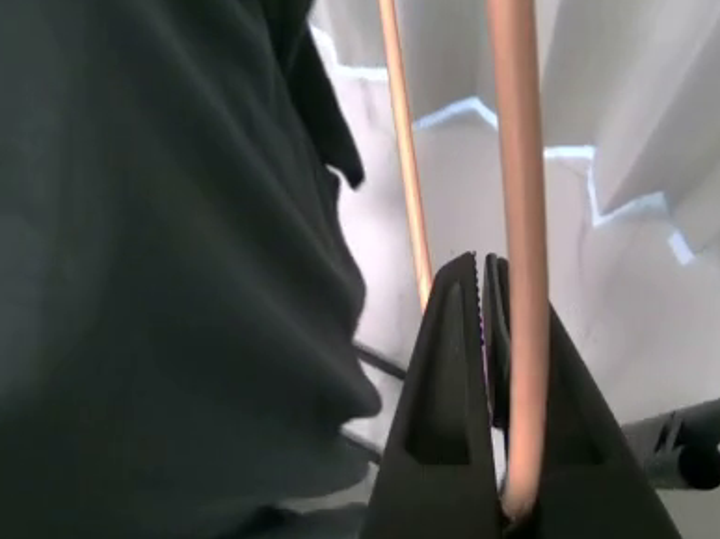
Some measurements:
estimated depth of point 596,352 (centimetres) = 103.5
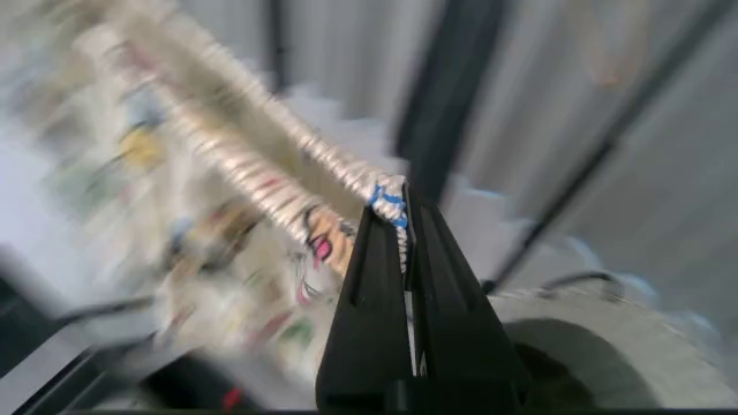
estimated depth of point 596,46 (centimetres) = 96.1
